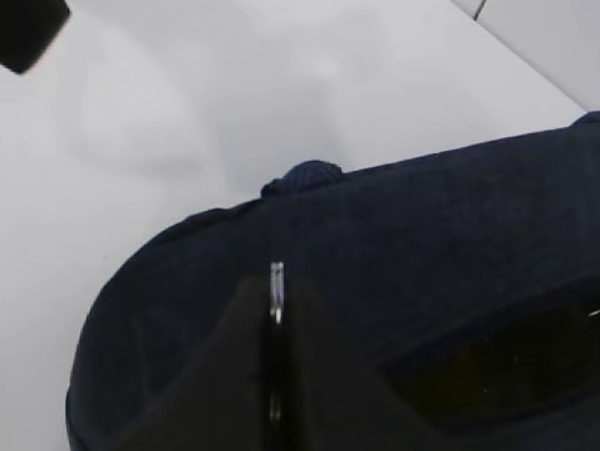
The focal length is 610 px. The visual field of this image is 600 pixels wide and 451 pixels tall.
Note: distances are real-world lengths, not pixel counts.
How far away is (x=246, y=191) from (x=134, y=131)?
9.4cm

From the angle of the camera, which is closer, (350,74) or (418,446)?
(418,446)

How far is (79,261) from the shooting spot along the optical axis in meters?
0.376

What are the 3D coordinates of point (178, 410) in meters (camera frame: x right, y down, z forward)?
(-0.015, 0.023, 0.077)

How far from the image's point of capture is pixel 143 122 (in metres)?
0.444

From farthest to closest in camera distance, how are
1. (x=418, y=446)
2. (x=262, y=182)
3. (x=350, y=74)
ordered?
(x=350, y=74) > (x=262, y=182) > (x=418, y=446)

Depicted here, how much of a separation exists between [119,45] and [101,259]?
0.195m

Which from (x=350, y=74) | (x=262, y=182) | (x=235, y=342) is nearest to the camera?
(x=235, y=342)

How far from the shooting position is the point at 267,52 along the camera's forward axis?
0.510m

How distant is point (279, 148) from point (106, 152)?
0.406ft

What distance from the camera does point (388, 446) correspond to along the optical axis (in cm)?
7.0

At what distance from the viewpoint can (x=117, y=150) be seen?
1.400 feet

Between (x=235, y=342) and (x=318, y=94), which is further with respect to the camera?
(x=318, y=94)

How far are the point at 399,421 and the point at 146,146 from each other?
38.5cm

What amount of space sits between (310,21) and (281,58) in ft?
0.191

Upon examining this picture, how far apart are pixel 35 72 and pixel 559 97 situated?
1.423 ft

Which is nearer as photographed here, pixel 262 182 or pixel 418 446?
pixel 418 446

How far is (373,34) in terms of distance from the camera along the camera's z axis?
1.796 ft

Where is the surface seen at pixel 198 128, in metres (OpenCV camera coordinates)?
(-0.075, -0.072, 0.451)

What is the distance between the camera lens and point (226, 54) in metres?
0.500

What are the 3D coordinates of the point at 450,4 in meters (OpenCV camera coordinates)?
(0.144, -0.213, 0.590)

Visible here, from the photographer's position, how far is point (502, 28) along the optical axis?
558mm

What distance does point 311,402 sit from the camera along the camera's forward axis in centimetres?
7.9
